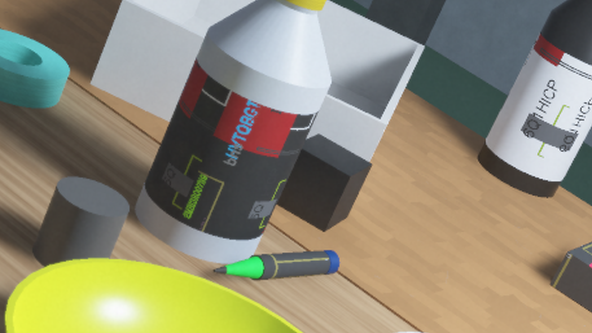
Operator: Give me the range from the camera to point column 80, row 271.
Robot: 23.0 in
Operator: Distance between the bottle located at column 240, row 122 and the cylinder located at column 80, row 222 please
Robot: 4.0 in
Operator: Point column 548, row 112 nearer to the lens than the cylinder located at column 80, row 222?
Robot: no
